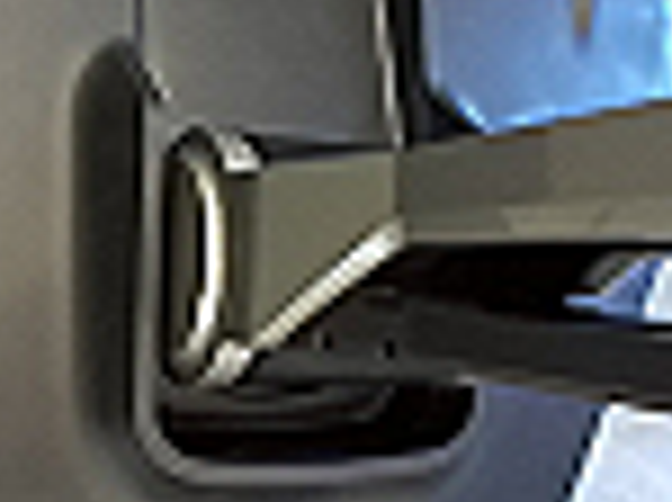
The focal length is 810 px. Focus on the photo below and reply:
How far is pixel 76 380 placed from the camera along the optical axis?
1.255ft

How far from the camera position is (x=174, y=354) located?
0.364 metres

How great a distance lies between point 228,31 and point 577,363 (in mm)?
332

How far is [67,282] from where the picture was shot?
0.387 metres

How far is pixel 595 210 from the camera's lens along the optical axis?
224mm

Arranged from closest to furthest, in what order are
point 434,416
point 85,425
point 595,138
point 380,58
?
1. point 595,138
2. point 85,425
3. point 434,416
4. point 380,58

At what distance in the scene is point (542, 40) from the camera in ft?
1.953

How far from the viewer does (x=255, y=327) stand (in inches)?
13.06

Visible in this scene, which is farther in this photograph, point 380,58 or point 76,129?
point 380,58

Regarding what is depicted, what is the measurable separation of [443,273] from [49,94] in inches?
8.80

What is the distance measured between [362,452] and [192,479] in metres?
0.111

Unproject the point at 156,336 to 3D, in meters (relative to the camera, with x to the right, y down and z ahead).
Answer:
(-0.085, 0.040, 0.377)

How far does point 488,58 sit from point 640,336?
368 millimetres

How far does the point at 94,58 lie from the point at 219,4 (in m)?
0.112

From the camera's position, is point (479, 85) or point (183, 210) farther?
point (479, 85)

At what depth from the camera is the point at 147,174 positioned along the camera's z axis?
37.6cm

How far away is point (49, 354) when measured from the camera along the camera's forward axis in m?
0.378

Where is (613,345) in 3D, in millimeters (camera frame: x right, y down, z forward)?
(73, 26, 234)

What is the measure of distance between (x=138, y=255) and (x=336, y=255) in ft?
0.396

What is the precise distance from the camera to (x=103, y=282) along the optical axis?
1.295ft

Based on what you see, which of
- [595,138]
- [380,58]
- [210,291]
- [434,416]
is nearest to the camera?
[595,138]

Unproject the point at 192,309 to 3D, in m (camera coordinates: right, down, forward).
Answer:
(-0.063, 0.026, 0.352)

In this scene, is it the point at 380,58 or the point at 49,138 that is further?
the point at 380,58
